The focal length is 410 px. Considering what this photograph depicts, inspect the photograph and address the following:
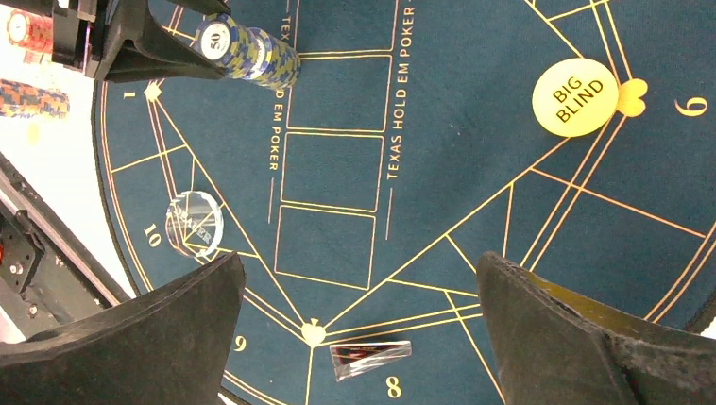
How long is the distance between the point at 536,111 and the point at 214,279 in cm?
24.1

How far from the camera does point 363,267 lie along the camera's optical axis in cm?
32.8

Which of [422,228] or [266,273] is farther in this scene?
[266,273]

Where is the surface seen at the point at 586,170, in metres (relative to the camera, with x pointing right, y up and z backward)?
(0.150, 0.021, -0.267)

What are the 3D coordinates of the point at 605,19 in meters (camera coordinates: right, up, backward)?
(0.160, 0.118, -0.262)

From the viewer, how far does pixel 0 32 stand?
0.518 m

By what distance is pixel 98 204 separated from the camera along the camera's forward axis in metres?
0.451

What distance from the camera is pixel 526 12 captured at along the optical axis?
280 millimetres

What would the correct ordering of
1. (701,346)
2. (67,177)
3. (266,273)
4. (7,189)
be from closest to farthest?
(701,346) < (266,273) < (67,177) < (7,189)

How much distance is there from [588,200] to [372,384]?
213mm

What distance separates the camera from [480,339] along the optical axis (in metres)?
0.294

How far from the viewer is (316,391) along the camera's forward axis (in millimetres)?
346

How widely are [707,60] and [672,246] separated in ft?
0.373

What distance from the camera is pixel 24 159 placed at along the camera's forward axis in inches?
19.86

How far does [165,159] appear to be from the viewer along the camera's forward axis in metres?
0.407

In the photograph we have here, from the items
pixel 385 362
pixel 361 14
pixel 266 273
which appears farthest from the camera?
pixel 266 273

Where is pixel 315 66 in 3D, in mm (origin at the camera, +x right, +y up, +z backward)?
(-35, 113, -342)

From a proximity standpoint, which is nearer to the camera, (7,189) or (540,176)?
(540,176)

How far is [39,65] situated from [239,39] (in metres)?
0.361

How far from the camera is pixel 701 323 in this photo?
0.244 m

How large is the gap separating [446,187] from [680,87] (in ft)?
0.509

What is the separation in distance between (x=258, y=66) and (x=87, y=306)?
0.356m

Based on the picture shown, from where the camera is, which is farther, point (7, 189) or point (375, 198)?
point (7, 189)
